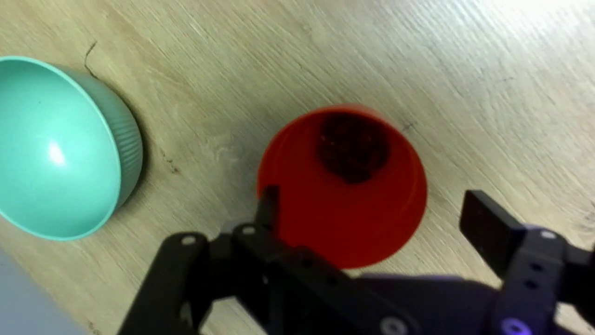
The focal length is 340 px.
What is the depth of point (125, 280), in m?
0.377
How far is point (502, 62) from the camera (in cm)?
24.5
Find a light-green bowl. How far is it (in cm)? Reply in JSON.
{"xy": [71, 144], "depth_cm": 33.1}
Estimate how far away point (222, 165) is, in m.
0.314
